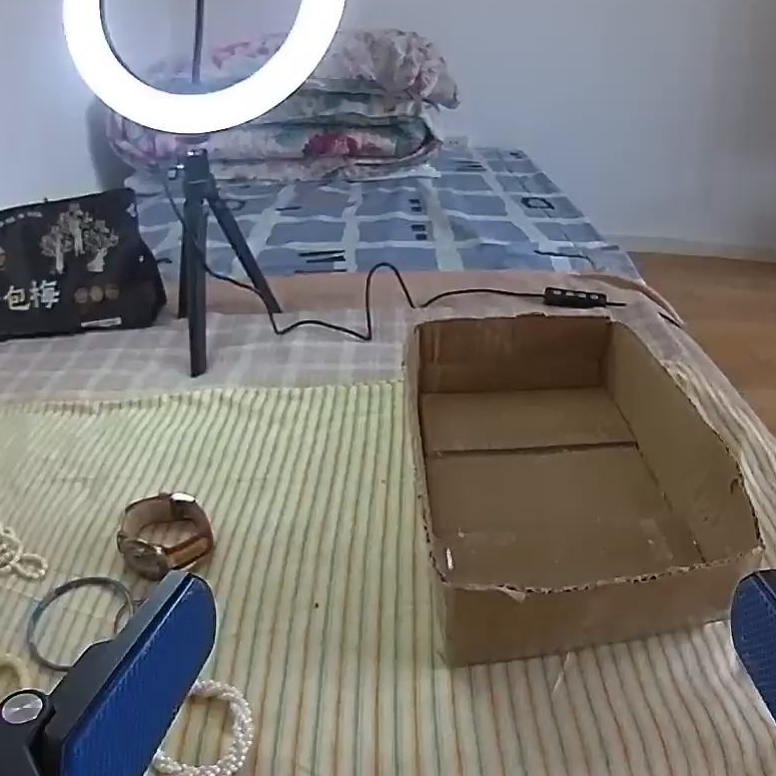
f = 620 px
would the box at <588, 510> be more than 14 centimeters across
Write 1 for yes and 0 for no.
1

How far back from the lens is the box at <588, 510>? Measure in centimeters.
The z-distance from the camera to the box at <588, 510> is 37.5 centimeters.

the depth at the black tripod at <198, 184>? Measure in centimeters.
In this image, the depth of the black tripod at <198, 184> is roughly 49.8 centimeters.

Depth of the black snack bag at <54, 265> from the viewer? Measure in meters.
Relative to the camera, the black snack bag at <54, 265> sits at a depth of 0.536 meters.

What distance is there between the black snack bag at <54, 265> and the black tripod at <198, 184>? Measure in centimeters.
The black snack bag at <54, 265> and the black tripod at <198, 184> are 20.7 centimeters apart.

